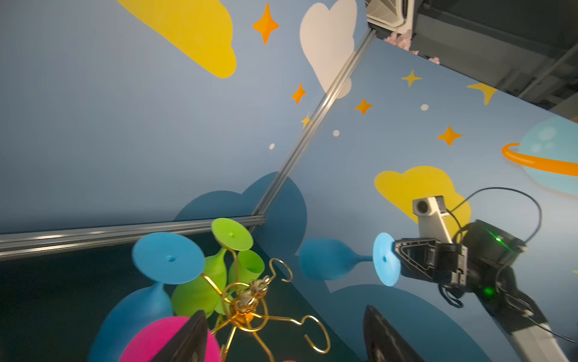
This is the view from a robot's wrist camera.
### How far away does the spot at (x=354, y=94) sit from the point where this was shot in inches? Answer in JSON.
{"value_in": 31.9}

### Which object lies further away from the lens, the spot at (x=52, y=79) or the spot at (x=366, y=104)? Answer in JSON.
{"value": "spot at (x=366, y=104)"}

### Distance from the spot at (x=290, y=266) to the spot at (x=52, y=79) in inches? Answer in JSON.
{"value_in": 34.2}

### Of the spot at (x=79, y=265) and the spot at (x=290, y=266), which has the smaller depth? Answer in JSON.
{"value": "spot at (x=79, y=265)"}

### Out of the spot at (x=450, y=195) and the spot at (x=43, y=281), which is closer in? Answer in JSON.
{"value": "spot at (x=43, y=281)"}

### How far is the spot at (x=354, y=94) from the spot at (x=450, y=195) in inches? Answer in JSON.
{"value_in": 19.1}

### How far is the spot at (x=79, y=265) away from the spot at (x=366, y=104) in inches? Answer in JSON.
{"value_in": 38.4}

